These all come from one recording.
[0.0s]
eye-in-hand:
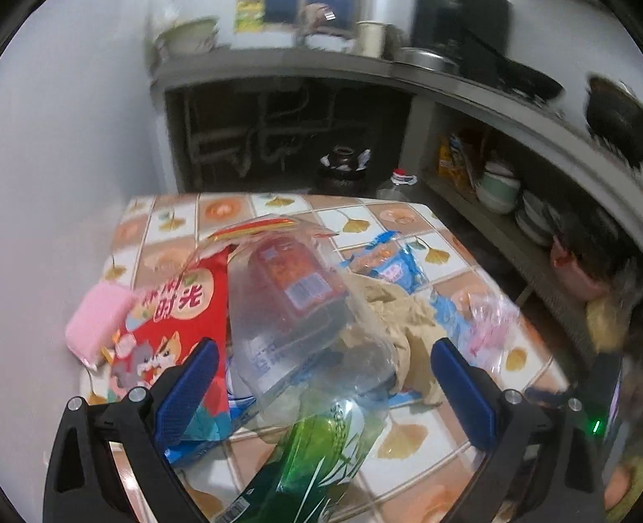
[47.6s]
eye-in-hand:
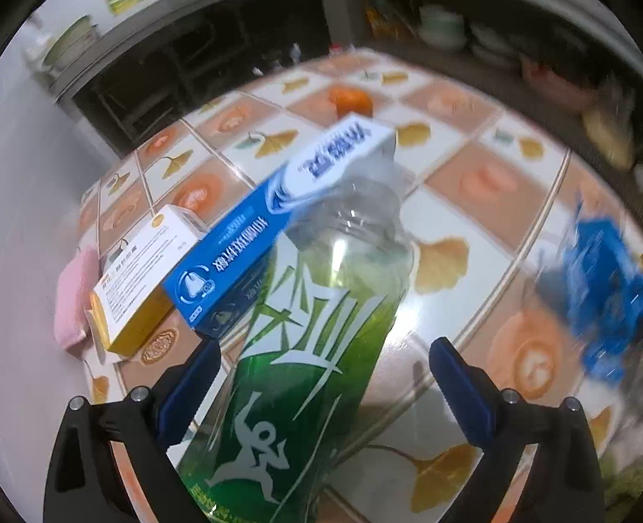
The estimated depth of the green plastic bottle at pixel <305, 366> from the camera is 8cm.
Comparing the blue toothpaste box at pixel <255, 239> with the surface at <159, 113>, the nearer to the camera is the blue toothpaste box at pixel <255, 239>.
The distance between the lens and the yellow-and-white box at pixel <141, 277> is 16cm.
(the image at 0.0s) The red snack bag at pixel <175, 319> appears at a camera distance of 18cm.
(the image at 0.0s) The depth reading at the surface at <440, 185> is 92cm.
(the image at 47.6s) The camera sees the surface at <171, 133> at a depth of 32cm.
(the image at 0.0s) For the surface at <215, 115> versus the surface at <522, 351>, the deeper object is the surface at <215, 115>.
